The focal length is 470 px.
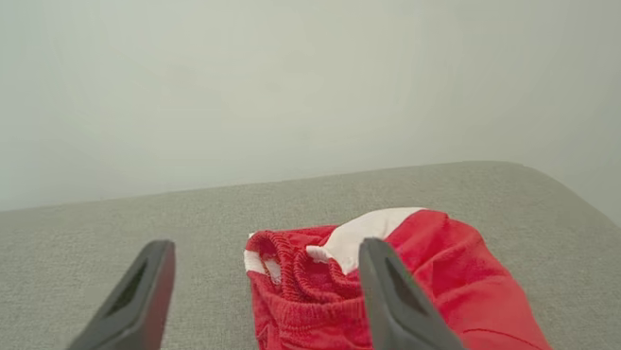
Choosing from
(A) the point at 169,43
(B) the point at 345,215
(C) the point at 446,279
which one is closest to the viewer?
(C) the point at 446,279

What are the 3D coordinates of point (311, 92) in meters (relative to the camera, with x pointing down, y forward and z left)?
(-0.105, 0.600, -0.001)

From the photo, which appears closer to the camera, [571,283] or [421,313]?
[421,313]

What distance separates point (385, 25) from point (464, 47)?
10.6 cm

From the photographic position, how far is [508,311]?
251mm

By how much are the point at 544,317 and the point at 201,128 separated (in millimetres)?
451

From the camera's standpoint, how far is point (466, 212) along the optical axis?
413 mm

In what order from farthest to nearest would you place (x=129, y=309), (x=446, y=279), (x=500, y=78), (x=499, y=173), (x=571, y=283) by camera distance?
(x=500, y=78), (x=499, y=173), (x=571, y=283), (x=446, y=279), (x=129, y=309)

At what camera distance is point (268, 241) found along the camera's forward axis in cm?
30.1

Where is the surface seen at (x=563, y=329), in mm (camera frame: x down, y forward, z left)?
(94, 285, -154)

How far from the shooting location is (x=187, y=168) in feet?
2.058

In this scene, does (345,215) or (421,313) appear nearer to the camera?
(421,313)

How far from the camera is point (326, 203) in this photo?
0.429 m

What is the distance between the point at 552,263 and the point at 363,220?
0.471 ft

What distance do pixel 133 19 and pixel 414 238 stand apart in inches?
16.67

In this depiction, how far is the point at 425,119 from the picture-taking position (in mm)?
632

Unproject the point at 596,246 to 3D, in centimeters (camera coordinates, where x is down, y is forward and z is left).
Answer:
(5.6, 36.9, -22.3)

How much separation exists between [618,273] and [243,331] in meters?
0.270

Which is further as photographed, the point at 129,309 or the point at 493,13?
the point at 493,13

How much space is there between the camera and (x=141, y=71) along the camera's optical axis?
565 millimetres

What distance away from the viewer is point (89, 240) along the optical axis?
383 millimetres

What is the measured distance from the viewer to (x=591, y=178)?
0.700m

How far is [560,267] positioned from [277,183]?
261 mm
